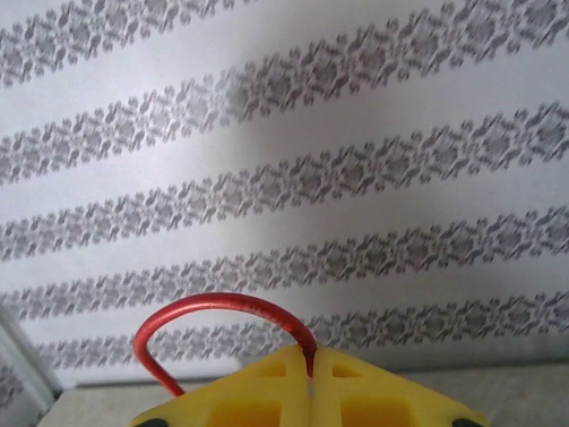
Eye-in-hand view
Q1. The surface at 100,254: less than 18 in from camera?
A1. no

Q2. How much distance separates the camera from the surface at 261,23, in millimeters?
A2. around 522 mm

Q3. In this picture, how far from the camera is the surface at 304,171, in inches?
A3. around 23.6 in

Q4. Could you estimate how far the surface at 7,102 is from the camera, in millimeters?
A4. around 662 mm

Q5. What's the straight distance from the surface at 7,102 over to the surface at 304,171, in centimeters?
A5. around 45.1 cm

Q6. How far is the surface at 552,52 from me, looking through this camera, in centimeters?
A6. around 45.7 cm

